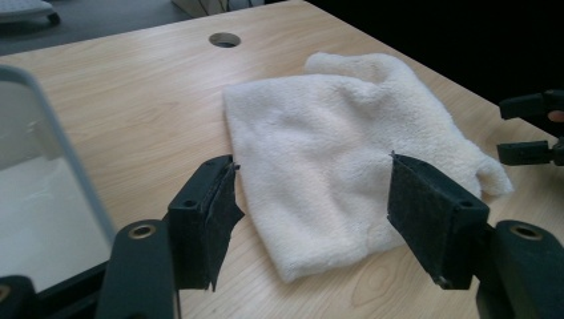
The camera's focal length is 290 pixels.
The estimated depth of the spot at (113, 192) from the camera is 9.8 inches.
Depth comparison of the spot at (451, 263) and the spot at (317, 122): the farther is the spot at (317, 122).
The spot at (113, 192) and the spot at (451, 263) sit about 10.2 inches from each other.
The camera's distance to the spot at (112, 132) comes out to 11.6 inches.
